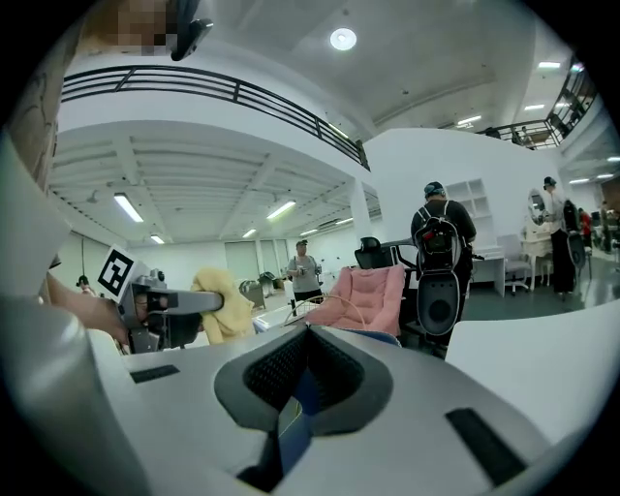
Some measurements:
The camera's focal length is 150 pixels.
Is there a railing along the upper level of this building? Yes, a dark railing runs along the upper level.
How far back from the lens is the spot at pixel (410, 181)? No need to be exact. 2.5 m
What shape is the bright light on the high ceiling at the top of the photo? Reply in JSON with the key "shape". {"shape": "round"}
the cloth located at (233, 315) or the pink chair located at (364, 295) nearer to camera the cloth
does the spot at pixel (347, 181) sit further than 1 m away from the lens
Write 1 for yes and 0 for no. 1
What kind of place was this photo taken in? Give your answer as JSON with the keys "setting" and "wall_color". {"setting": "large indoor room with an upper level", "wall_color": "white"}
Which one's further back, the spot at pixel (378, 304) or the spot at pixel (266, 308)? the spot at pixel (266, 308)
